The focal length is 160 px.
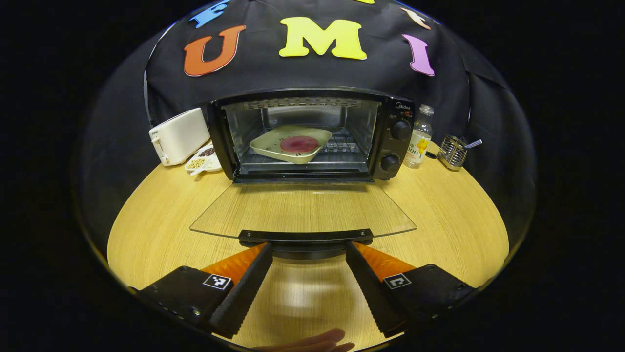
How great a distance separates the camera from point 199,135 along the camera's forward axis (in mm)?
441

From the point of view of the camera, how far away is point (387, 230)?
209 millimetres

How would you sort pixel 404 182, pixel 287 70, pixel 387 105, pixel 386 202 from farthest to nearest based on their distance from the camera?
pixel 287 70 > pixel 404 182 > pixel 386 202 > pixel 387 105

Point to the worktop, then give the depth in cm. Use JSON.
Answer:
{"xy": [439, 205], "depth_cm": 23.9}

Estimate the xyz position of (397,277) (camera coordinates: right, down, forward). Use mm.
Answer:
(53, 67, 65)

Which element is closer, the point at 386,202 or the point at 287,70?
the point at 386,202

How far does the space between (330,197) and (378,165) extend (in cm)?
10.9

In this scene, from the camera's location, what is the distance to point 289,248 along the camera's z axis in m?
0.14

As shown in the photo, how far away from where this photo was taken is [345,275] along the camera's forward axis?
0.517 ft

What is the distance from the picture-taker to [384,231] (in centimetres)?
20.7

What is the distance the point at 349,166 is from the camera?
29.0cm

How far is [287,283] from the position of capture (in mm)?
149

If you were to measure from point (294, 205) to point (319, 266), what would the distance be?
0.400ft

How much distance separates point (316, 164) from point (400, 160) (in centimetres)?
15.8

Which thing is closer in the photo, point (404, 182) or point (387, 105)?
point (387, 105)

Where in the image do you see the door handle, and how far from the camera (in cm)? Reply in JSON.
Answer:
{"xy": [305, 237], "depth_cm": 14.9}

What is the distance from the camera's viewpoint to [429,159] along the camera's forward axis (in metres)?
0.39

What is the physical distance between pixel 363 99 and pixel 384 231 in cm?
22.6

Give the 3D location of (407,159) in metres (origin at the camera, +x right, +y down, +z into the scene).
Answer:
(0.247, -0.056, 0.339)
